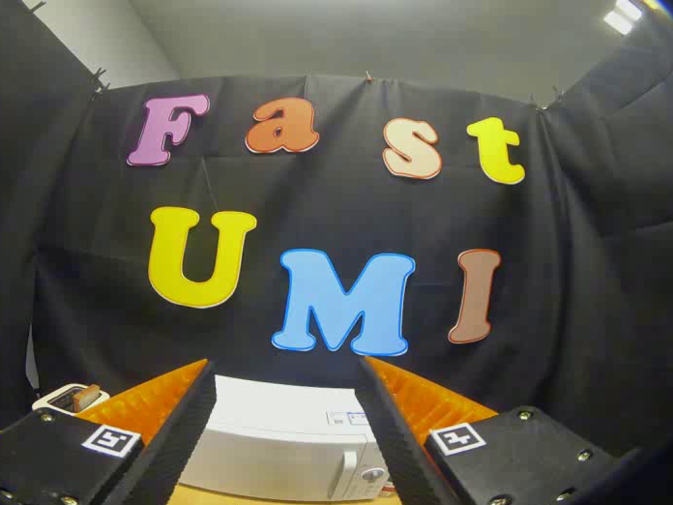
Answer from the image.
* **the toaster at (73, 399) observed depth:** 41.1 centimetres
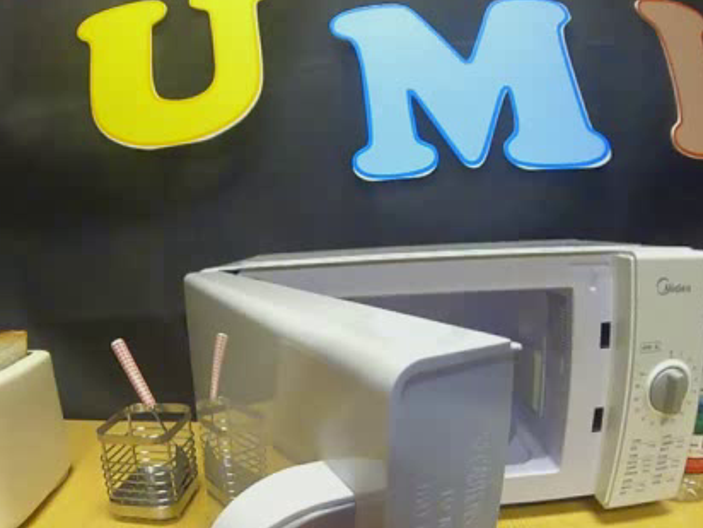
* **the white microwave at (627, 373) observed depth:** 38.3 centimetres
